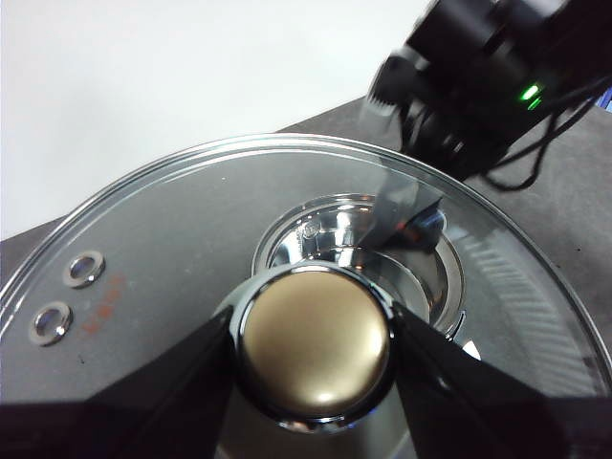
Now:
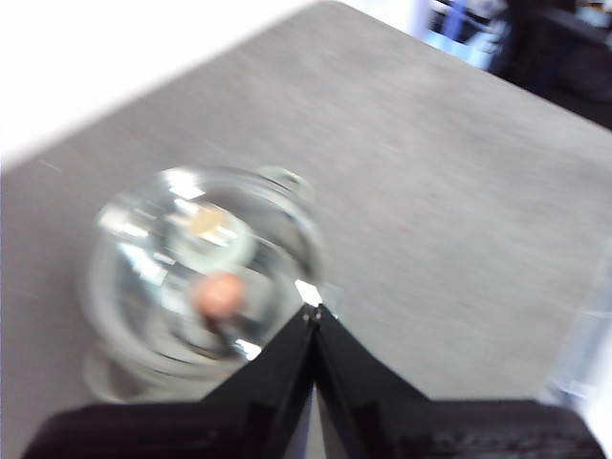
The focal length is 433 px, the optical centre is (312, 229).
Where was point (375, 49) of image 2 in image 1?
hidden
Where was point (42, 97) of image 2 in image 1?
[224, 119]
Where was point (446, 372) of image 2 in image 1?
hidden
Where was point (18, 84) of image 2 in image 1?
[209, 107]
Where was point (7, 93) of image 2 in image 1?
[200, 113]
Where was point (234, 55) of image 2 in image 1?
hidden
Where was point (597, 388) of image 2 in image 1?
out of view
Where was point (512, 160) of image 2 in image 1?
out of view
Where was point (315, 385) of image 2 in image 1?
on the gripper
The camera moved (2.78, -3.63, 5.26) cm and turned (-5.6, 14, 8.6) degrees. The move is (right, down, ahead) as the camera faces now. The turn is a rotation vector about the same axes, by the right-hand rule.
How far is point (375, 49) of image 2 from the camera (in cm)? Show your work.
Same point in image 1: hidden, so can't triangulate
Depth by eye ≈ 93.3 cm
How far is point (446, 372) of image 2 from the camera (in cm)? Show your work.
Same point in image 1: hidden, so can't triangulate
Depth by eye ≈ 51.9 cm
